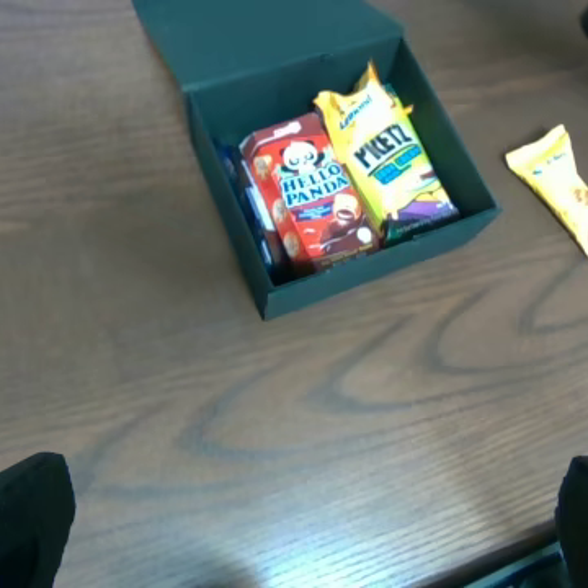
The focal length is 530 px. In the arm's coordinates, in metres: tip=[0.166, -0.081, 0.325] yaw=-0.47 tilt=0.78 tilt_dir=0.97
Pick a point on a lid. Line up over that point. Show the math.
Lid: at (221, 40)
Going straight down, the gripper lands at: (253, 471)
Offset right in the image ≈ -0.044 m
Offset up in the image ≈ 0.349 m
Image right, in the arm's axes = (cos(yaw), sin(yaw)) = (cos(-0.47), sin(-0.47)) = (0.892, -0.453)
Image up, in the arm's axes = (-sin(yaw), cos(yaw)) = (0.453, 0.892)
Move = offset right × image right + offset up × image up = -0.044 × (0.892, -0.453) + 0.349 × (0.453, 0.892) = (0.119, 0.331) m
Goal = tip + move = (0.166, -0.081) + (0.119, 0.331) = (0.285, 0.250) m
Distance to move = √(0.119² + 0.331²) = 0.352 m
Lined up before moving (within 0.02 m)? 0.352 ≥ 0.02, so no
